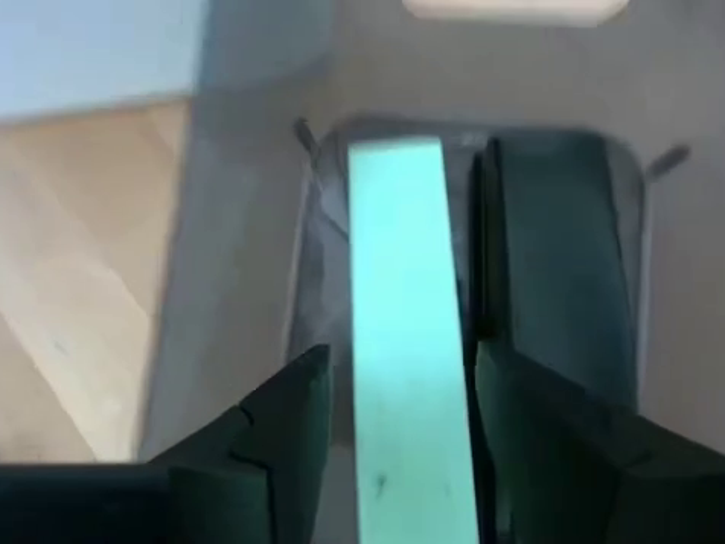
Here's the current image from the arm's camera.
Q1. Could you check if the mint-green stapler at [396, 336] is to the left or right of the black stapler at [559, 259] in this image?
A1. left

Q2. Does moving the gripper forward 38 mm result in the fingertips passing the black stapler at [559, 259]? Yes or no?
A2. yes

